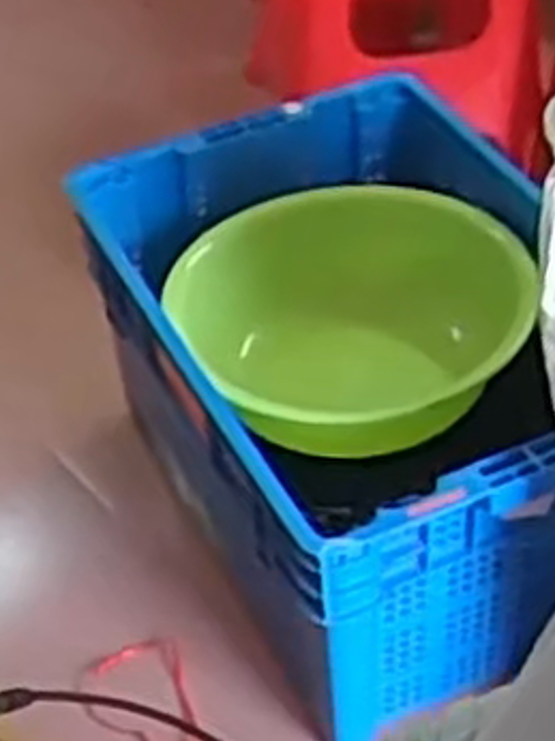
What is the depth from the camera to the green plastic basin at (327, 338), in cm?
138.4
